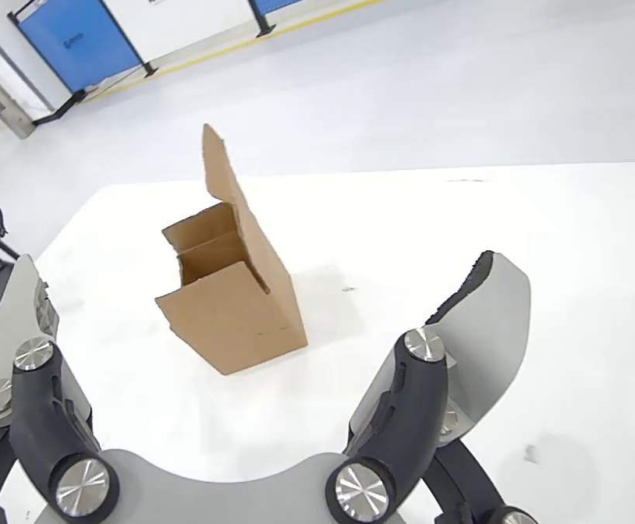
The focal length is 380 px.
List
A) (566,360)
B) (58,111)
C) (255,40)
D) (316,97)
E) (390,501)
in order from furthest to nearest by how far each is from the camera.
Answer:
1. (58,111)
2. (255,40)
3. (316,97)
4. (566,360)
5. (390,501)

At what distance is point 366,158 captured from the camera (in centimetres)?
146.3

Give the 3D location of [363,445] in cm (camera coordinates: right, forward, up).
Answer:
(0.7, 7.1, -3.3)

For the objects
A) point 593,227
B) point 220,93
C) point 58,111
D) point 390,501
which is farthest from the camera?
point 58,111

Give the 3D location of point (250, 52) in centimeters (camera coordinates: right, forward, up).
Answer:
(-50.6, 261.1, 154.7)

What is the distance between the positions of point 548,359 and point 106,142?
3.045 m

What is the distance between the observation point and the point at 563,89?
1.348 m

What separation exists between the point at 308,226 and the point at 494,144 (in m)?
1.131

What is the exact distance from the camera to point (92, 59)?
311.4 cm

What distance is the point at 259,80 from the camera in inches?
88.05

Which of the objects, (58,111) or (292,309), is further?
(58,111)

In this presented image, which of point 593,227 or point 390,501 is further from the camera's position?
point 593,227

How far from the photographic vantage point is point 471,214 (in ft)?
1.128

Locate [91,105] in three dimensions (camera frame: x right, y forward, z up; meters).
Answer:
(-2.321, 3.339, 1.590)

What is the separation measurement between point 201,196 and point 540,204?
40.4cm

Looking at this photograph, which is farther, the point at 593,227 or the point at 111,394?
the point at 111,394

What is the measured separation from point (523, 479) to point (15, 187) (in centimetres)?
368.0

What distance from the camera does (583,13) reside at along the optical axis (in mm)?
1543

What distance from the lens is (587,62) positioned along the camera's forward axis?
1.384 m

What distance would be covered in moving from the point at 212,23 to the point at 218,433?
3.182 metres

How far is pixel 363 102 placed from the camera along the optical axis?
170.3 centimetres

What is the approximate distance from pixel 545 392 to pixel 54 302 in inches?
22.49

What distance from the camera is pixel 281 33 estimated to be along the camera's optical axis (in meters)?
2.612
